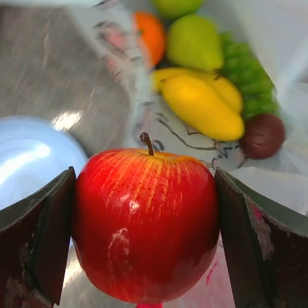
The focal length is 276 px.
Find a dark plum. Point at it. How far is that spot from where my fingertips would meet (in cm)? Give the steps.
Where the fingertips would meet: at (147, 178), depth: about 14.9 cm
Dark plum: at (262, 136), depth: about 35.7 cm
Ahead = object depth - fingertip depth = 35.7 - 14.9 = 20.8 cm
Right of the fingertips: about 14.7 cm
Down from the fingertips: about -2.6 cm
Straight-line distance = sqrt(ahead^2 + right^2 + down^2) = sqrt(20.8^2 + 14.7^2 + (-2.6)^2) = 25.6 cm
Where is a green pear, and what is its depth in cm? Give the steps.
Position in the image: (194, 41)
Edge pixels: (194, 68), (197, 15)
Span in pixels = sqrt((197 - 194)^2 + (68 - 15)^2) = 53 px
True span: about 7.0 cm
Distance = focal length * true span / span in pixels = 276 * 7.0 / 53 = 36.5 cm
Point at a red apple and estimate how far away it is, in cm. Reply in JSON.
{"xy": [145, 224], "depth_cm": 10.5}
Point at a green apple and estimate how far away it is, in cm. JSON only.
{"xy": [177, 3], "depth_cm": 34.6}
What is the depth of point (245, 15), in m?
0.425
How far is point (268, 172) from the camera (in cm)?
40.7
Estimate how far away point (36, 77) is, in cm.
39.8
